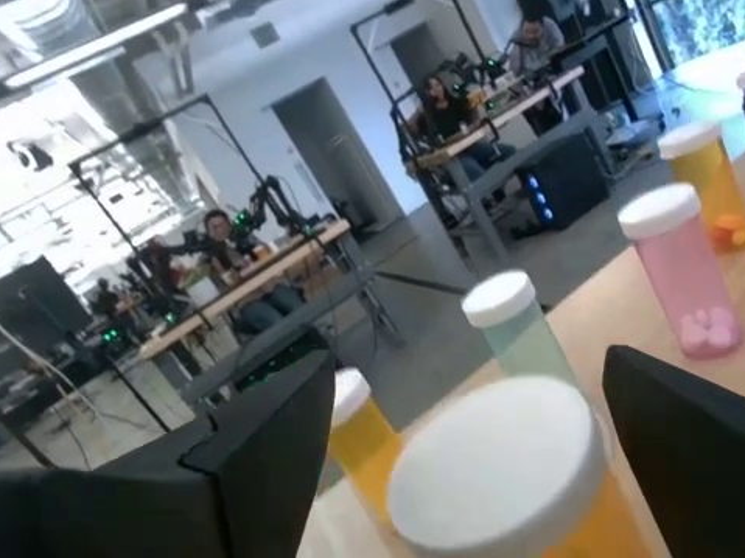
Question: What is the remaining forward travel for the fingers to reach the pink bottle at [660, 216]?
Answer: 7.7 cm in the pointing direction.

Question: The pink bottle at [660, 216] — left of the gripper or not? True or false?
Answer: False.

